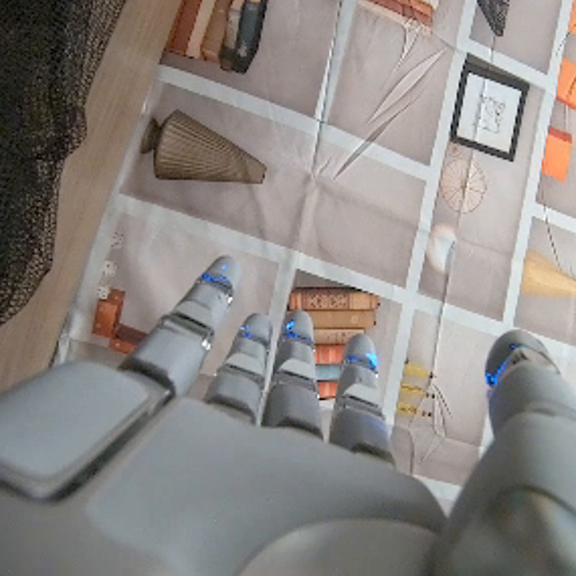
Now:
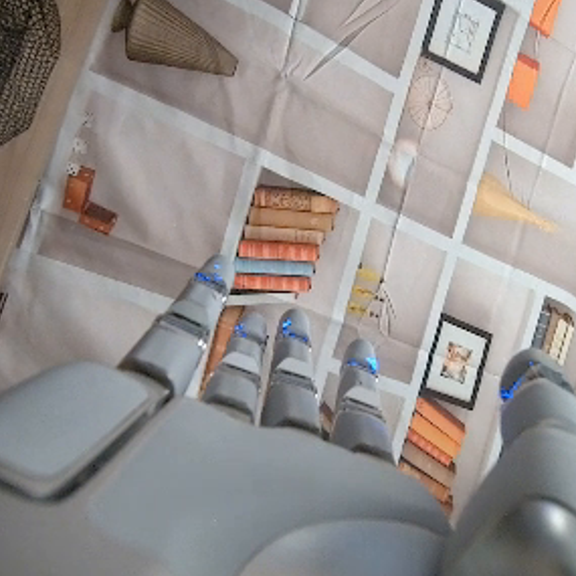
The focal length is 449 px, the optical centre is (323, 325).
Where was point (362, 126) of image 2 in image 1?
[396, 217]
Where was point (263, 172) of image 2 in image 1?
[298, 275]
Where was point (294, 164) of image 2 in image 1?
[329, 263]
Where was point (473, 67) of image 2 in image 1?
[504, 146]
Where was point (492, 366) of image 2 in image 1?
hidden
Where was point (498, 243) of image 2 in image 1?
[552, 322]
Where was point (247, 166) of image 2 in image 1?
[281, 270]
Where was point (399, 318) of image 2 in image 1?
[454, 414]
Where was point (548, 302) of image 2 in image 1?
out of view
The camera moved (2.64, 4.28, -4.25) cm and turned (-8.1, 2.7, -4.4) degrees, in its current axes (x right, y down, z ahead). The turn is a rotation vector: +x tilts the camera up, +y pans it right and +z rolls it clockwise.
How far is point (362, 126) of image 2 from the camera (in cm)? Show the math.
Match in image 1: (396, 217)
Lens distortion: small, but non-square pixels can throw off triangulation
Depth by eye ≈ 58.0 cm
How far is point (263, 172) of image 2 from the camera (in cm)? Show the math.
Match in image 1: (298, 275)
Lens distortion: small, but non-square pixels can throw off triangulation
Depth by eye ≈ 55.0 cm
